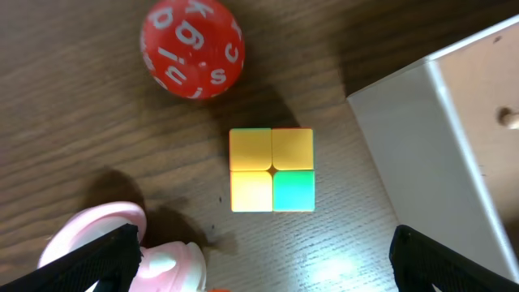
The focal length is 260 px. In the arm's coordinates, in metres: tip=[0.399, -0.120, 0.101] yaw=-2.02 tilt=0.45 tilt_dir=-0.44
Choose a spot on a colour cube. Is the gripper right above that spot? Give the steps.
Colour cube: at (271, 161)
Where the gripper would land: (260, 203)
Error right in the image ≈ 0.006 m
Error up in the image ≈ 0.025 m
Image right, in the arm's axes = (cos(yaw), sin(yaw)) = (cos(-2.02), sin(-2.02)) = (-0.434, -0.901)
Image up, in the arm's axes = (-sin(yaw), cos(yaw)) = (0.901, -0.434)
Move = error right × image right + error up × image up = 0.006 × (-0.434, -0.901) + 0.025 × (0.901, -0.434) = (0.020, -0.016) m
Goal = tip + move = (0.399, -0.120) + (0.020, -0.016) = (0.419, -0.136) m
Length of the move = √(0.020² + (-0.016)²) = 0.026 m
Lined up (within 0.02 m)? 0.026 ≥ 0.02, so no
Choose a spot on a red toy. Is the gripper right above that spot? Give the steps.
Red toy: at (191, 37)
Where the gripper would land: (260, 203)
Error right in the image ≈ -0.037 m
Error up in the image ≈ 0.091 m
Image right, in the arm's axes = (cos(yaw), sin(yaw)) = (cos(-2.02), sin(-2.02)) = (-0.434, -0.901)
Image up, in the arm's axes = (-sin(yaw), cos(yaw)) = (0.901, -0.434)
Move = error right × image right + error up × image up = -0.037 × (-0.434, -0.901) + 0.091 × (0.901, -0.434) = (0.098, -0.006) m
Goal = tip + move = (0.399, -0.120) + (0.098, -0.006) = (0.497, -0.126) m
Length of the move = √(0.098² + (-0.006)²) = 0.098 m
Lined up (within 0.02 m)? 0.098 ≥ 0.02, so no
